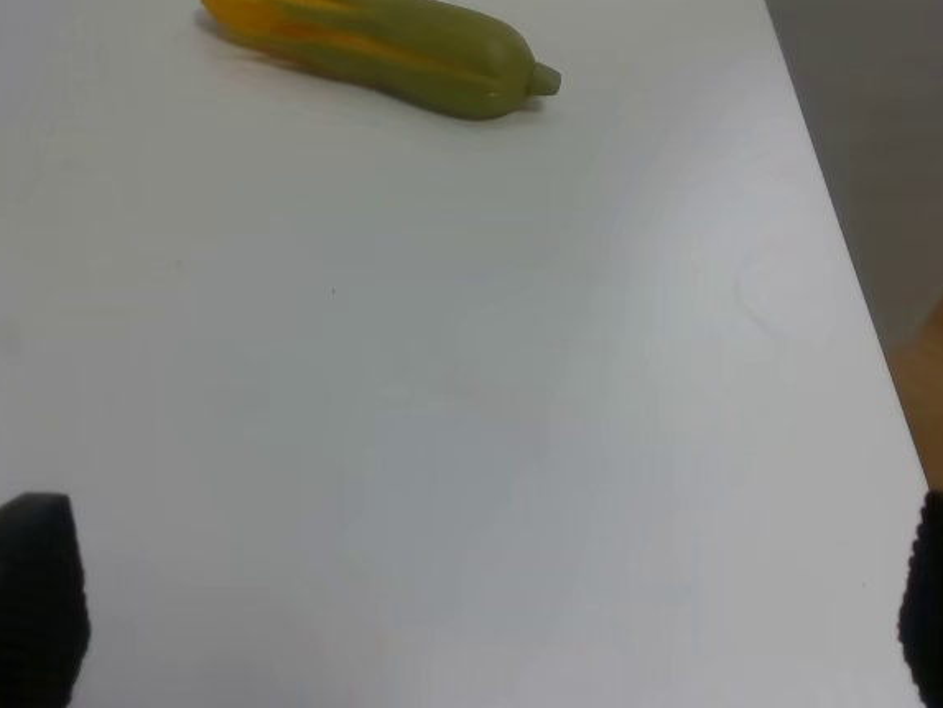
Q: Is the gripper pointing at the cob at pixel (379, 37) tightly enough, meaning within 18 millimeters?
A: no
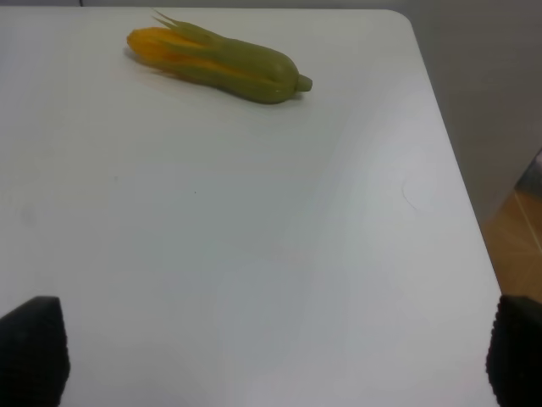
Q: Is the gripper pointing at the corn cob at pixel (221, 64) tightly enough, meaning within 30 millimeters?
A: no
